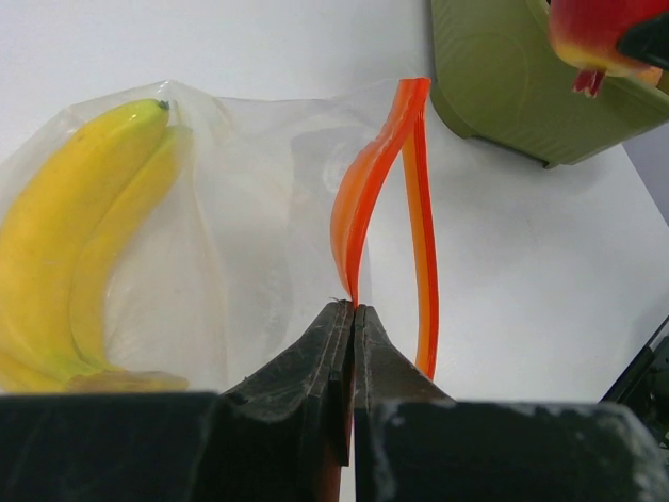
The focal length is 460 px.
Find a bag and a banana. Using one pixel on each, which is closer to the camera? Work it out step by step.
Bag: pixel (221, 281), depth ≈ 34.4 cm
Banana: pixel (148, 187), depth ≈ 31.0 cm
Compare the depths: 31.0 < 34.4
Closer: banana
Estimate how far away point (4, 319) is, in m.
0.237
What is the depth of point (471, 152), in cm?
53.2
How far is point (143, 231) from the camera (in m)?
0.323
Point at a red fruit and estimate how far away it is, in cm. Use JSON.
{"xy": [590, 23], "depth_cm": 23.5}
